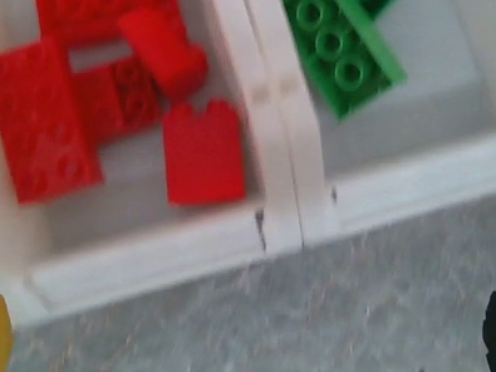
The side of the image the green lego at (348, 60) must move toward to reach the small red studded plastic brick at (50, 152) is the left.
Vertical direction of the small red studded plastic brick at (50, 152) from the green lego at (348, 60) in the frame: down
